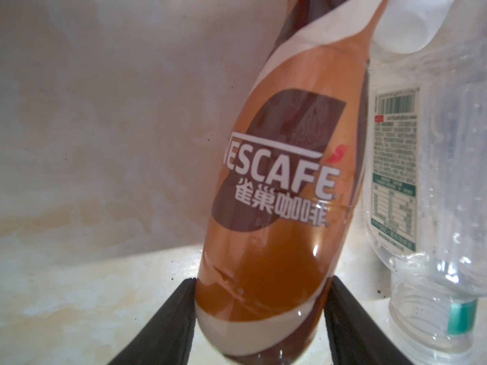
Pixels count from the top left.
Q: Please report the left/right offset of the bottle at column 288, row 189 from the gripper. Give it in millimeters. Roughly is fine.
A: 9 right
Q: How far vertically does the bottle at column 288, row 189 sit from the gripper's forward line, in the gripper's own frame in millimeters? Roughly is fine.
A: 57 up
